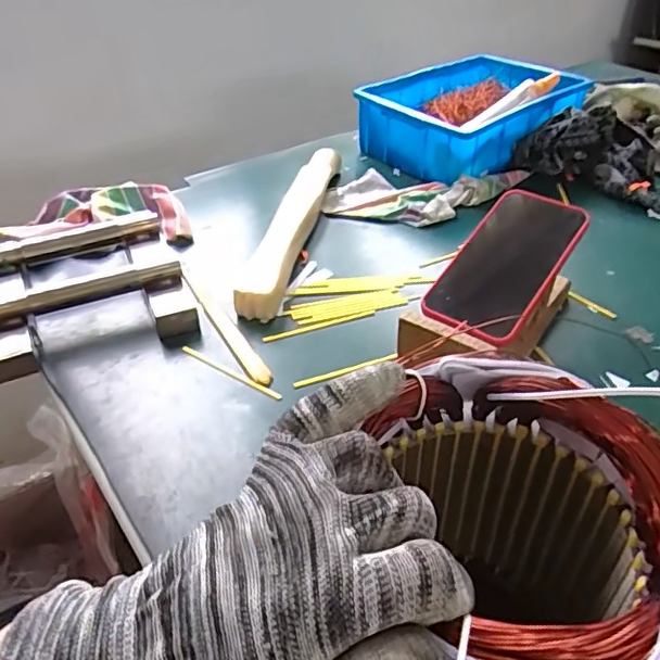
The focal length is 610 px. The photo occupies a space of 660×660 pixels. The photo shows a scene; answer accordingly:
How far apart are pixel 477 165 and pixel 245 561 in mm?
669

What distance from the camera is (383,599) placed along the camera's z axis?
0.16m

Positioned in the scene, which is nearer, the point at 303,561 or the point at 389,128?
the point at 303,561

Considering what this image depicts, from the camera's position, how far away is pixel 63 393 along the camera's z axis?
498mm

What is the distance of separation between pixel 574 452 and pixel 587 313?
35.4cm

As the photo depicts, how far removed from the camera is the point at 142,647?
0.18 m

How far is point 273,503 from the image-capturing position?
0.629ft

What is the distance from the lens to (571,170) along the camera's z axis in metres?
0.80

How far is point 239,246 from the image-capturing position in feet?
2.30

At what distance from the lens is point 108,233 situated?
61.3 centimetres

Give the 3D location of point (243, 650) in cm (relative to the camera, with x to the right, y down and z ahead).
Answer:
(-2.3, 8.6, 16.4)

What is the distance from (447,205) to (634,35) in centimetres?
138.8

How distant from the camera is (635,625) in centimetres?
17.3

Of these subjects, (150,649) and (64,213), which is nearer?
(150,649)

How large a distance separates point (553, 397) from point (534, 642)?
0.316 feet

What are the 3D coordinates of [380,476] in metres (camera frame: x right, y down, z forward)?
(0.017, 0.048, 0.201)

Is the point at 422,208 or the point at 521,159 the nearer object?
the point at 422,208

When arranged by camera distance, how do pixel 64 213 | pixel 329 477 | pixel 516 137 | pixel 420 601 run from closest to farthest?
pixel 420 601
pixel 329 477
pixel 64 213
pixel 516 137

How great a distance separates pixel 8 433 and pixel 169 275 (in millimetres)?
801

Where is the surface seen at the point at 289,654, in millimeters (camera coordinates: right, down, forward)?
(-11, 86, 161)

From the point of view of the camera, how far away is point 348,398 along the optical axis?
21.8 centimetres

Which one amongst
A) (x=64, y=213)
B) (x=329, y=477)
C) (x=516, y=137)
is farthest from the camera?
(x=516, y=137)

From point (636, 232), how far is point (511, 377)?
0.56 m
